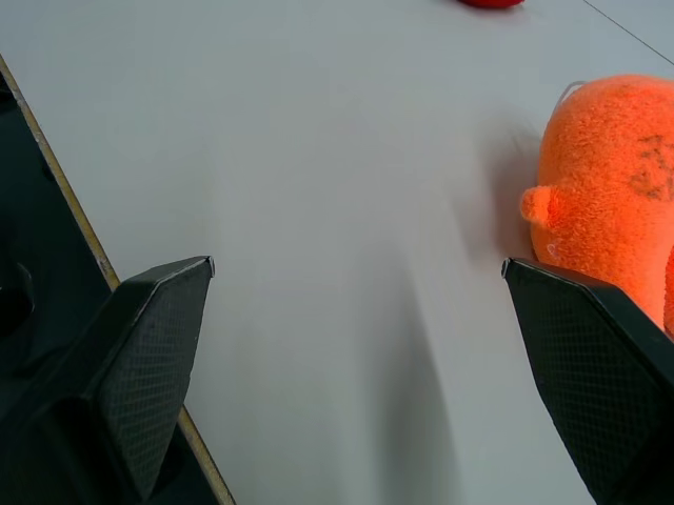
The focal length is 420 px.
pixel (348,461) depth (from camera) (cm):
12.1
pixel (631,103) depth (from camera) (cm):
14.6
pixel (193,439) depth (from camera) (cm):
11.5
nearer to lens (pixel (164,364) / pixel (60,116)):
pixel (164,364)
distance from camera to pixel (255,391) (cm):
12.5
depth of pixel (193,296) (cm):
8.6
